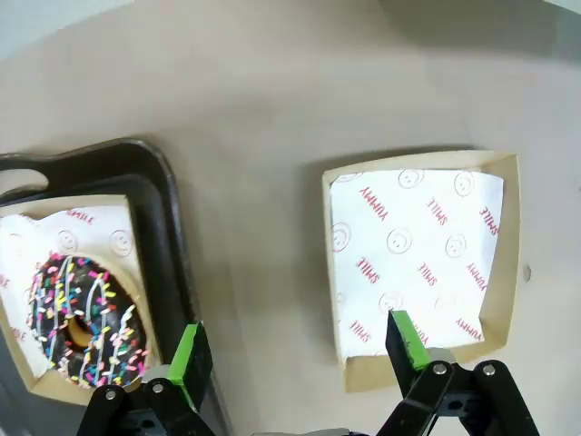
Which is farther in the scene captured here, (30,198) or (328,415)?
(328,415)

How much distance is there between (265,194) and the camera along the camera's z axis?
200mm

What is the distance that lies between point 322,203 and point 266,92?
7.7cm

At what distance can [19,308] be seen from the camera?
0.182m

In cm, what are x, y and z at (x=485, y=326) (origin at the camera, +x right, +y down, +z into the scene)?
(15.4, 8.2, 21.8)

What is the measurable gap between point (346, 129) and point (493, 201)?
0.117 m

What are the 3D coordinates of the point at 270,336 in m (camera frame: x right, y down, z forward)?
(-0.014, 0.078, 0.215)

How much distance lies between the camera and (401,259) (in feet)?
0.686

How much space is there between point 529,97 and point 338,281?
0.209 metres

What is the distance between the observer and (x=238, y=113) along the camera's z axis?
0.191m

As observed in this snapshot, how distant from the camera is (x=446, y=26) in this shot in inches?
7.34

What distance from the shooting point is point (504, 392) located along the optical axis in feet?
0.260

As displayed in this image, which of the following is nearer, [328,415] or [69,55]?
[69,55]

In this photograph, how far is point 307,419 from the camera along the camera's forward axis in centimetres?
22.9

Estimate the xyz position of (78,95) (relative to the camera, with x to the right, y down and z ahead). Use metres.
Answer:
(-0.146, -0.088, 0.182)

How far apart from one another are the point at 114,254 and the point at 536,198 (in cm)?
31.4

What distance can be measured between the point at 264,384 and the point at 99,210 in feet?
0.547

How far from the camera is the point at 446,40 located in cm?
18.8

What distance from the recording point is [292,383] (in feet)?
0.730

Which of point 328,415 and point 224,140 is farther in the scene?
point 328,415

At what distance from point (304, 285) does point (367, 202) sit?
67 mm
